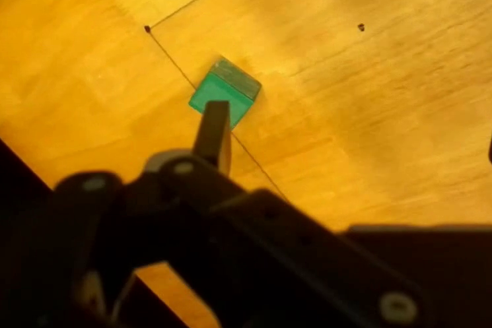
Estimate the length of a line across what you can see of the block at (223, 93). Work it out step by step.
True size ≈ 4.2 cm
Edges: (202, 78), (248, 110)
Size in the image = √((248 − 202)² + (110 − 78)²) = 56 px
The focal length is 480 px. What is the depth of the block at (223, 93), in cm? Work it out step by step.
Distance = focal length × true size / size in the image = 480 × 4.2 / 56 = 36.0 cm
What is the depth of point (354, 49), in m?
0.351
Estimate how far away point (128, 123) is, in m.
0.432
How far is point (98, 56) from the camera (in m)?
0.405
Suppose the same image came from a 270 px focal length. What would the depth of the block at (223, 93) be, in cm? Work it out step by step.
Distance = focal length × true size / size in the image = 270 × 4.2 / 56 = 20.2 cm
